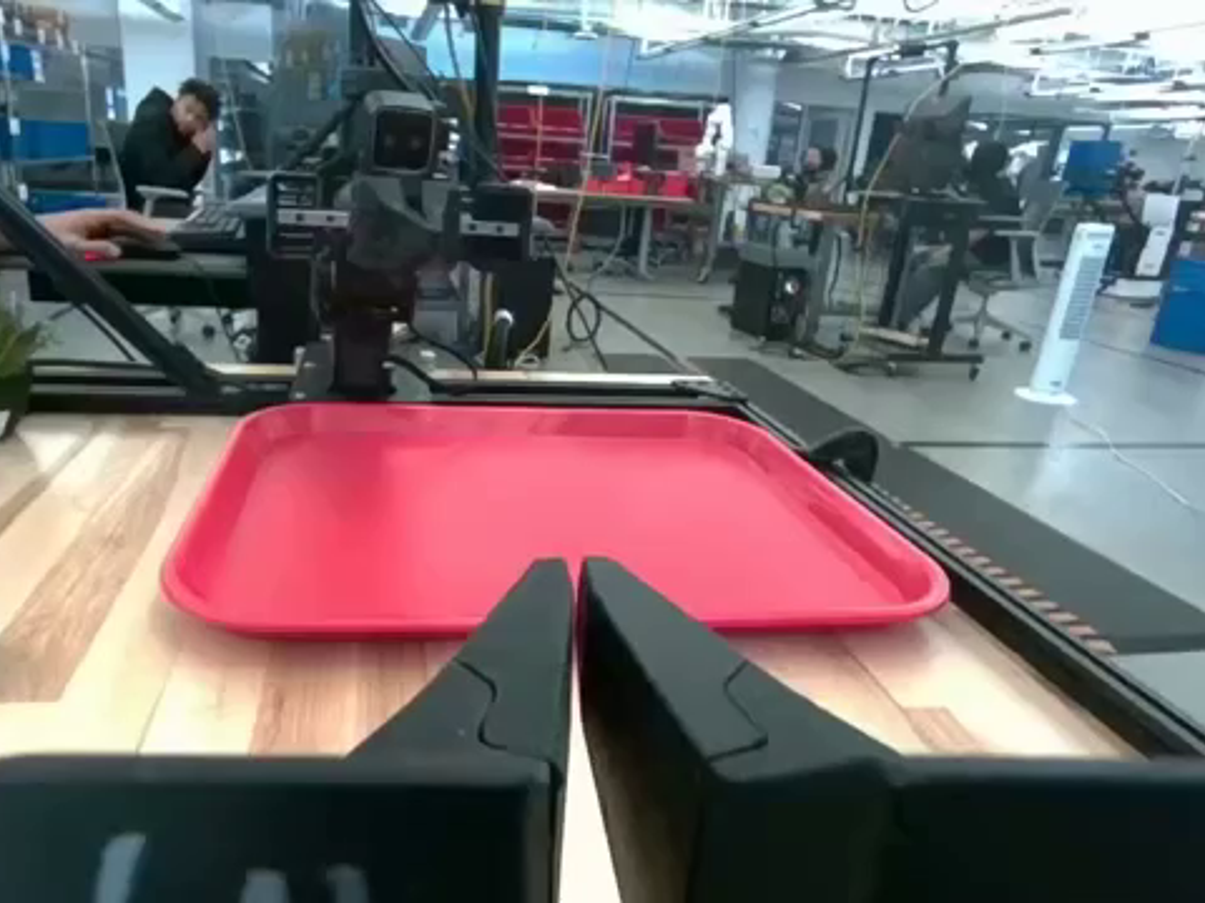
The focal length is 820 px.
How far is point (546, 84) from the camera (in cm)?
484.0
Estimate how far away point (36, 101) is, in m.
4.24
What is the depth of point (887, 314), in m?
4.68
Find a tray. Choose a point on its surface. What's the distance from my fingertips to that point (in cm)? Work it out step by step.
Where the fingertips would meet: pixel (575, 600), depth ≈ 10.9 cm
Tray: pixel (377, 512), depth ≈ 56.0 cm
Ahead = object depth − fingertip depth = 56.0 − 10.9 = 45.1 cm
Right of the fingertips ≈ -9.1 cm
Down from the fingertips ≈ 1.7 cm
Distance = √(ahead² + right² + down²) = √(45.1² + (-9.1)² + 1.7²) = 46.0 cm
